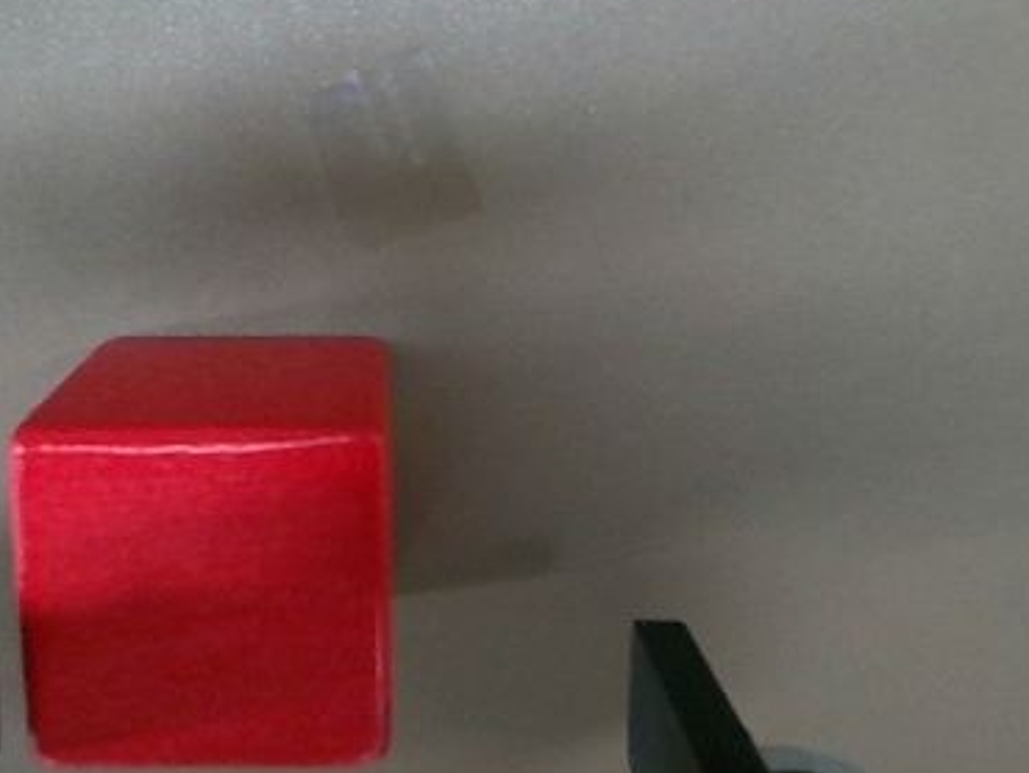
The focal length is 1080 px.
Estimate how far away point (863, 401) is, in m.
0.191
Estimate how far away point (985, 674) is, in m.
0.199
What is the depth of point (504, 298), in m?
0.187
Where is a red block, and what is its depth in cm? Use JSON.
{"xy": [198, 476], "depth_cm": 13.7}
